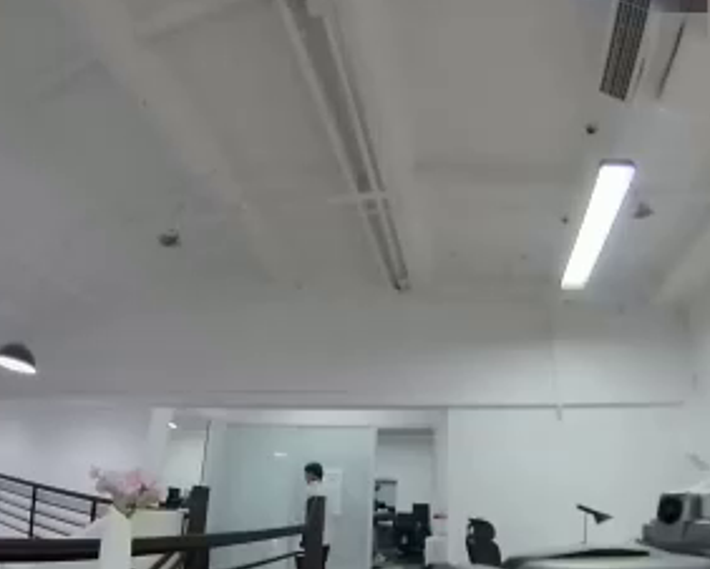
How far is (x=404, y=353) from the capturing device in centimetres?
369.6

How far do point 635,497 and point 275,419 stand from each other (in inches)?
193.51

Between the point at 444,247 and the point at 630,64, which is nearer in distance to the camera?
the point at 630,64

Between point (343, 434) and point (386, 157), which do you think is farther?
point (343, 434)

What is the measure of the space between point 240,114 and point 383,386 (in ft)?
8.503

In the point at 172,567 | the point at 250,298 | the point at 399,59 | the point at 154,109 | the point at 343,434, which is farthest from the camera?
the point at 343,434

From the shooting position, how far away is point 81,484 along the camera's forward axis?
4191 mm

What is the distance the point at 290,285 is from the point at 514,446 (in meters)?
2.928

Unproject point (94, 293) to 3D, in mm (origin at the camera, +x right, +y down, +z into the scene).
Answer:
(-3569, -35, 4902)

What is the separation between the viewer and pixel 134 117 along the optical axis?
8.855 ft

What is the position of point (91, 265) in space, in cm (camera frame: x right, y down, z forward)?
(-321.4, -36.5, 440.4)

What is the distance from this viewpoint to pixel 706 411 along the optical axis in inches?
99.27

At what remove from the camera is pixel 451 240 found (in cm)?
342.7

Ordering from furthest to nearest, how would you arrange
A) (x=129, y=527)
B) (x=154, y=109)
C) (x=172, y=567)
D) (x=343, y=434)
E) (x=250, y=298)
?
1. (x=343, y=434)
2. (x=250, y=298)
3. (x=172, y=567)
4. (x=154, y=109)
5. (x=129, y=527)

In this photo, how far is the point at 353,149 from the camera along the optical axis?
275.8cm

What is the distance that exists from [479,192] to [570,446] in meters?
2.386

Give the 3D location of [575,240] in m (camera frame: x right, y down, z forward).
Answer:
(1.404, -0.344, 2.264)

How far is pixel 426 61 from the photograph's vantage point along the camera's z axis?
2139 mm

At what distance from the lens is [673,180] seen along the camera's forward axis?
2.270 metres

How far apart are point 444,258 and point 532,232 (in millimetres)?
869

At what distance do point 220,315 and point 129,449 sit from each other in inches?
84.04

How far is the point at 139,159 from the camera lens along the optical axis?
303.8 cm
